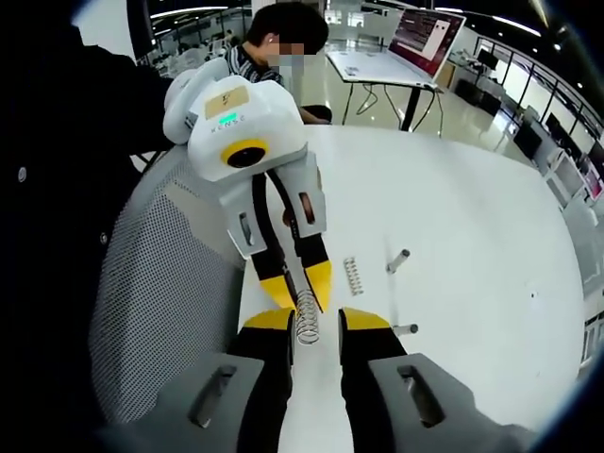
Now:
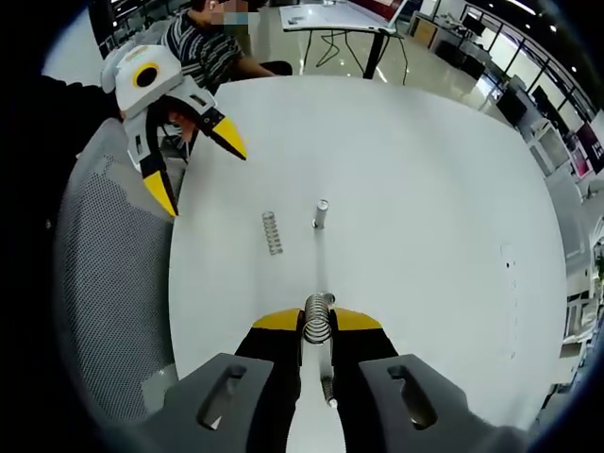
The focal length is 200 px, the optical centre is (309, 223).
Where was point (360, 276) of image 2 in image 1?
[424, 311]
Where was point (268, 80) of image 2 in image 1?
[324, 129]
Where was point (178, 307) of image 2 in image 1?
hidden
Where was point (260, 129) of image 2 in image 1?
[330, 180]
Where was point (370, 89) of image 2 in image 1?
[415, 143]
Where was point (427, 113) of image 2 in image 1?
[463, 165]
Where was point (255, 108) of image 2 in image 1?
[320, 157]
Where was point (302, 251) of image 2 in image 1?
[379, 292]
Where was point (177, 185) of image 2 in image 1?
hidden
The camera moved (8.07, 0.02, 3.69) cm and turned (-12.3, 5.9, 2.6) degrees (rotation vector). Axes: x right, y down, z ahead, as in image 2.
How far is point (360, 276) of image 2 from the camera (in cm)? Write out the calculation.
Match in image 1: (424, 311)
Lens distortion: too large to triangulate
Depth by eye: about 23.2 cm
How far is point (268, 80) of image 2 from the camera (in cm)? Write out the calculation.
Match in image 1: (324, 129)
Lens distortion: too large to triangulate
Depth by eye: about 37.1 cm
